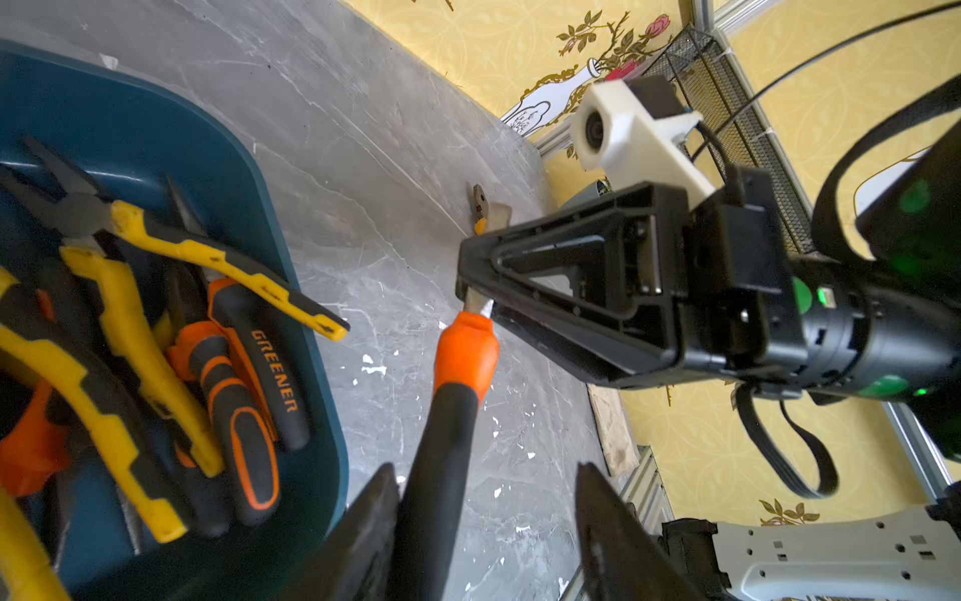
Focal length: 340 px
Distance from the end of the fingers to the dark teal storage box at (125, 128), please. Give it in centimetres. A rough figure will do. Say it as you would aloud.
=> Twenty-five centimetres.
